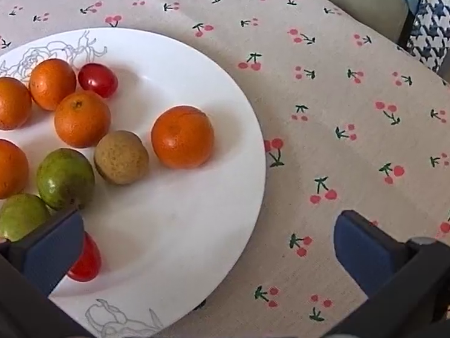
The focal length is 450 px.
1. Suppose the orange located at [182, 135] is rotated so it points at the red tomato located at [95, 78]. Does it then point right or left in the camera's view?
Left
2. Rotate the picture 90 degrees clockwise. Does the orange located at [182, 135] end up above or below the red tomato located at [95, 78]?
Below
